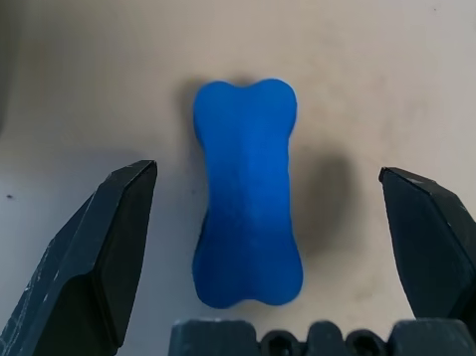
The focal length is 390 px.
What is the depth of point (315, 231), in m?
0.133
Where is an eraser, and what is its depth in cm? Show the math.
Pixel: (247, 194)
Edges: (241, 85), (248, 299)
Apparent span = sqrt((248 - 241)^2 + (299 - 85)^2) = 214 px
True span ≈ 6.4 cm
Distance = focal length * true span / apparent span = 390 * 6.4 / 214 = 11.7 cm
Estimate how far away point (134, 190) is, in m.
0.100
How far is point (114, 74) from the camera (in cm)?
13.7
